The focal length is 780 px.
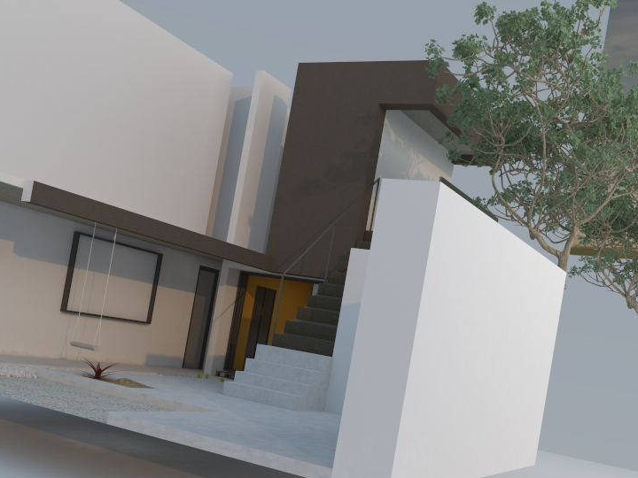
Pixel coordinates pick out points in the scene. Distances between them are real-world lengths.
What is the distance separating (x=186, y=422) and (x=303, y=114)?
8.15m

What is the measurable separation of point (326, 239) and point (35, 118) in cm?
484

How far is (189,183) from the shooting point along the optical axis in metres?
14.9

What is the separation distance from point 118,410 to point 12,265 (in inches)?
184

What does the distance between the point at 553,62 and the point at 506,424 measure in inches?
183

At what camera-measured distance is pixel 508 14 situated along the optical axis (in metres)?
9.28

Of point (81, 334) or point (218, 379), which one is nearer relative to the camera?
point (81, 334)

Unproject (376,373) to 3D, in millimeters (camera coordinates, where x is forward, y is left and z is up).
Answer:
(5743, -424, -996)

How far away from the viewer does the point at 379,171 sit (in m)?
13.7

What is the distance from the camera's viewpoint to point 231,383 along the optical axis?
10.3 m

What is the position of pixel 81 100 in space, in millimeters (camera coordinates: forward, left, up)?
(12682, 3656, 2117)

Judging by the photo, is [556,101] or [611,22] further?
[611,22]

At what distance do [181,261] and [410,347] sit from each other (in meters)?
9.77

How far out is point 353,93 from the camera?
13744mm

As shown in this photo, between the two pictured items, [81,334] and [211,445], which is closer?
[211,445]

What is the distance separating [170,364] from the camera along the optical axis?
14786 millimetres

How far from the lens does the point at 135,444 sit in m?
9.77

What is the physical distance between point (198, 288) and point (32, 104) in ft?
16.0

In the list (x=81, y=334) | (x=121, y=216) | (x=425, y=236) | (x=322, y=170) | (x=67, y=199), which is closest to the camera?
(x=425, y=236)

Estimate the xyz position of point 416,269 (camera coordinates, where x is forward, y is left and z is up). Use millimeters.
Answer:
(5744, -721, -224)

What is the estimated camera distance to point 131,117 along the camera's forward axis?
13582 millimetres

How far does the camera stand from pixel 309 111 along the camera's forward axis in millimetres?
14124

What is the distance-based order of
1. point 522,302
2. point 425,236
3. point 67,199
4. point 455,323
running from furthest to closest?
point 67,199 > point 522,302 > point 455,323 > point 425,236
